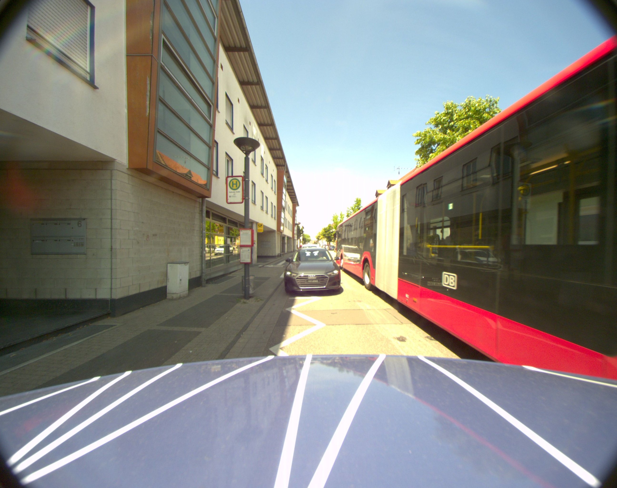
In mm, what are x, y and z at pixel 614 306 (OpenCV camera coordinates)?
(1868, 365, 1327)

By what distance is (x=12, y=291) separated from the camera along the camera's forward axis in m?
4.30

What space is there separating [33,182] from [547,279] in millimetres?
8000

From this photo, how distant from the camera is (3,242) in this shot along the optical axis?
170 inches

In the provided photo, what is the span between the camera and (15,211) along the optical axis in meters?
4.28

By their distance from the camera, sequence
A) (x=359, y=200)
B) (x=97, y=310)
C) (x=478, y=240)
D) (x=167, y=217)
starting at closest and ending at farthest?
(x=97, y=310), (x=478, y=240), (x=167, y=217), (x=359, y=200)

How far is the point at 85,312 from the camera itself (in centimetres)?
429

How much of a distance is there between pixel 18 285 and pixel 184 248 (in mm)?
3175

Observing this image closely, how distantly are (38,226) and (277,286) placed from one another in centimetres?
639

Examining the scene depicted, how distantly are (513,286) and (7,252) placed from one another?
8219mm

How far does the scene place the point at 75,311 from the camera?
14.0 feet

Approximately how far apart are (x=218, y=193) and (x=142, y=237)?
4.60 m

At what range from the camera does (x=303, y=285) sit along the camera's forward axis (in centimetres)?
647

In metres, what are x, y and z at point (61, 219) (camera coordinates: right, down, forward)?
(-4.91, -0.52, 4.28)

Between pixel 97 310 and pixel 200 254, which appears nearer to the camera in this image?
pixel 97 310

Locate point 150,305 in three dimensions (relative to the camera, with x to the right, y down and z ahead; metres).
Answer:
(-3.91, 1.44, 5.32)

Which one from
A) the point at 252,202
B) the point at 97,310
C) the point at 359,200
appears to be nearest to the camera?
the point at 97,310

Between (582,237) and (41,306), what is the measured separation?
25.8 ft

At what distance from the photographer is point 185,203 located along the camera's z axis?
6.83 metres

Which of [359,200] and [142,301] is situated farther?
[359,200]

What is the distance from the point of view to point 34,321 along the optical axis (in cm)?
420

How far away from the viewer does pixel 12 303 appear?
4.29 meters

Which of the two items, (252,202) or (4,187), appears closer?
(4,187)
